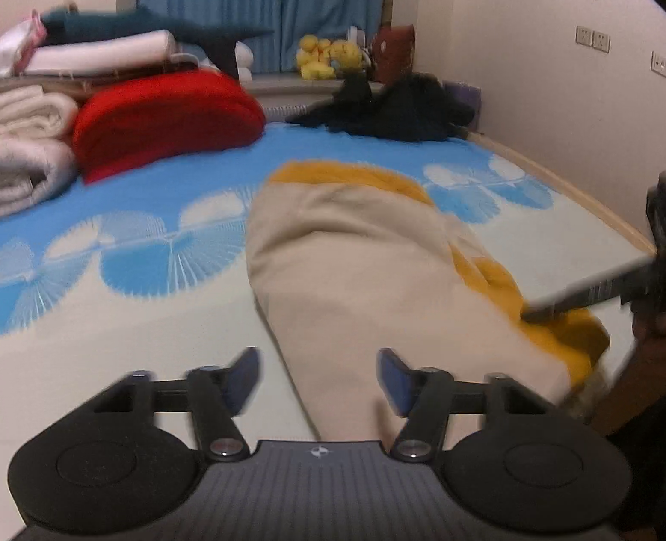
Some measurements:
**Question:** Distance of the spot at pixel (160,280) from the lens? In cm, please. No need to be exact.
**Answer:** Roughly 39cm.

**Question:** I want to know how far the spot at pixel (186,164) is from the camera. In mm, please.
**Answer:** Roughly 743mm.

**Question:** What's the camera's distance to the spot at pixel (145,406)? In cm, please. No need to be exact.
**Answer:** Roughly 7cm.

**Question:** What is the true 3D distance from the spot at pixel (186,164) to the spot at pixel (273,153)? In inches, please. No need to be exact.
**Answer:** Roughly 9in.

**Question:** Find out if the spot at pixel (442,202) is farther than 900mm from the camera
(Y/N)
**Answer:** N.

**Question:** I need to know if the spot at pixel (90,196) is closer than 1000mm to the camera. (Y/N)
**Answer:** Y.

